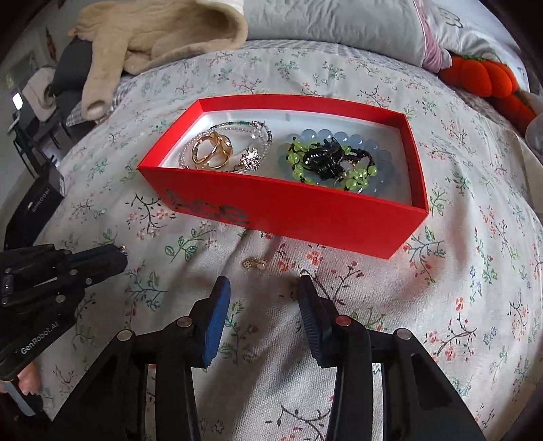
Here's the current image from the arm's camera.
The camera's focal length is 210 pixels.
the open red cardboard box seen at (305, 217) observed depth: 11.3 cm
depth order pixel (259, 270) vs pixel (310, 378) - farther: pixel (259, 270)
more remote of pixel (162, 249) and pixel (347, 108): pixel (162, 249)
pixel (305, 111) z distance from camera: 14.5 cm
